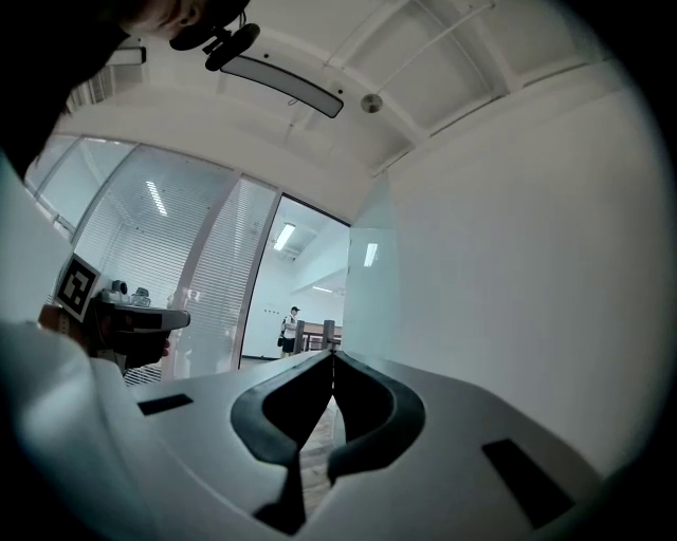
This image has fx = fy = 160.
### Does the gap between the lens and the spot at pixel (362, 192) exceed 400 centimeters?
no

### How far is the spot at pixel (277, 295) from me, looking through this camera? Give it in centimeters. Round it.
approx. 463 centimeters

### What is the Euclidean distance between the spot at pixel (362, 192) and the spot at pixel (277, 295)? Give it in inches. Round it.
approx. 149 inches

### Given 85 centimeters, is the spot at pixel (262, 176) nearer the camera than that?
no

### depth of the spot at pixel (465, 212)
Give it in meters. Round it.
approx. 1.03 meters

